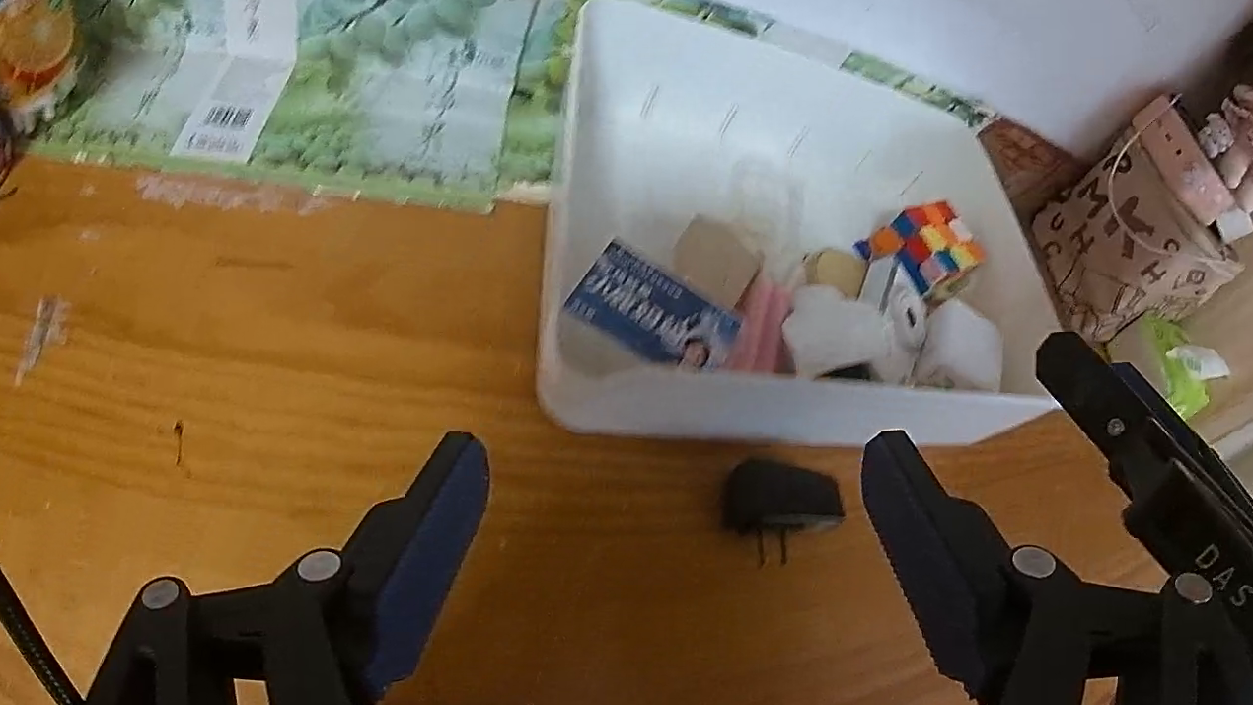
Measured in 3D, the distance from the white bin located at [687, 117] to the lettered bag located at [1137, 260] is 42.2 cm.
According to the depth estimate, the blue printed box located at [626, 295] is 29.0 cm from the camera.
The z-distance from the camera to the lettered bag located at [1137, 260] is 43.1 cm.
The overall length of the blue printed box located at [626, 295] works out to 7.8 cm.
